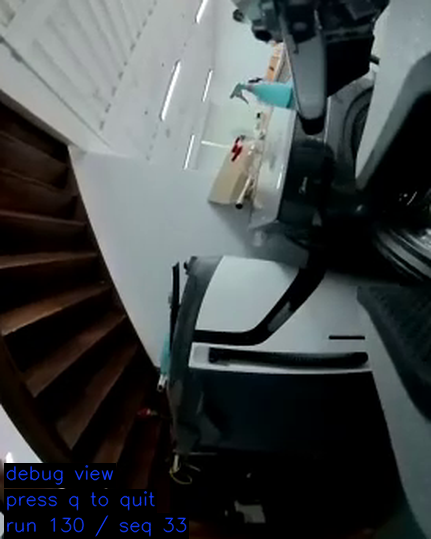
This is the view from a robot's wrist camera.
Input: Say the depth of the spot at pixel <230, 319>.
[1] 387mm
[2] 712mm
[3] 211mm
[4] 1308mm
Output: [2]
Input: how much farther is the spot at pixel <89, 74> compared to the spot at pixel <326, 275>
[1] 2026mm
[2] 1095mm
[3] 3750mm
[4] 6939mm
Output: [2]
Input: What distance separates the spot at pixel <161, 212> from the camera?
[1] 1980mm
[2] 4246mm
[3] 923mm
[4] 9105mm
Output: [1]
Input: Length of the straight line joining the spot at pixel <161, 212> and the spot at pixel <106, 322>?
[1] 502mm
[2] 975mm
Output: [2]
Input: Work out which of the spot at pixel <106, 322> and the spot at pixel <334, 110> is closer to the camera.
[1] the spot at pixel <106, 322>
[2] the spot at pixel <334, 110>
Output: [2]
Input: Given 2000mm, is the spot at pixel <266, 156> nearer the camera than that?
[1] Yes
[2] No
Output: [1]
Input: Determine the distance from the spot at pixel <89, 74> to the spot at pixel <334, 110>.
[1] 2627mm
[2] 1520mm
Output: [1]
